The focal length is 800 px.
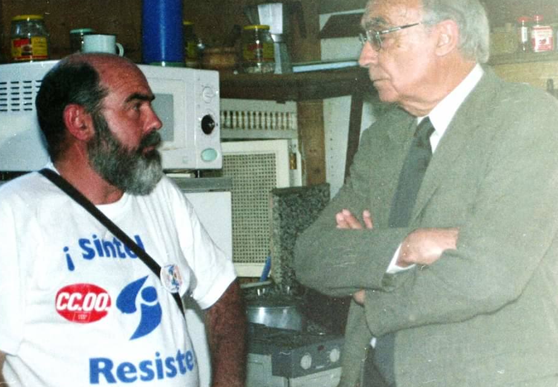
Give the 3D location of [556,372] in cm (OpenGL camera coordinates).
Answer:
(50, -32, -144)

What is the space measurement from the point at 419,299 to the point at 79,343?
0.66 meters

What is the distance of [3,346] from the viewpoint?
150 centimetres

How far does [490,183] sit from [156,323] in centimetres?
72

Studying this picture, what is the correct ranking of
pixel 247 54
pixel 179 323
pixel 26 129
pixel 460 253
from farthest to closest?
pixel 247 54 > pixel 26 129 > pixel 179 323 > pixel 460 253

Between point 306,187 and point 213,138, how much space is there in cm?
66

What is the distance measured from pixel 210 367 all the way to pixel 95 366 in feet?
2.17

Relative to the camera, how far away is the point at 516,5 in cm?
247

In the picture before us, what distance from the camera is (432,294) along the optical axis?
1.41m

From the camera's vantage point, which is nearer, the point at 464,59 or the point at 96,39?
the point at 464,59

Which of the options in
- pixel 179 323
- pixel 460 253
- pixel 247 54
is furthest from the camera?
pixel 247 54

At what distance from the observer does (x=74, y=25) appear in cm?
278

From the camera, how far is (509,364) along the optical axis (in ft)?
4.58

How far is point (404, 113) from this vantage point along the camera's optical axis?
173 centimetres

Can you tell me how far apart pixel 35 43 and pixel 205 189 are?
615 millimetres

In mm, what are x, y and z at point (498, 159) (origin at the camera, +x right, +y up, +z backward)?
(395, 60, -1444)

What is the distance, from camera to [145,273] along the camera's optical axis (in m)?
1.67

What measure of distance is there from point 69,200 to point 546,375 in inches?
38.8

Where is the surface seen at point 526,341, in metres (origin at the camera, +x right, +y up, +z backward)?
(0.43, -0.26, -1.40)

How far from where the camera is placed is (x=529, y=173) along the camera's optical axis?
1.42m

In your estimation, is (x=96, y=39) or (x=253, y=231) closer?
(x=96, y=39)

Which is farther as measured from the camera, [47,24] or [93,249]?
[47,24]

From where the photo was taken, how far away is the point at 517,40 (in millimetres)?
2383
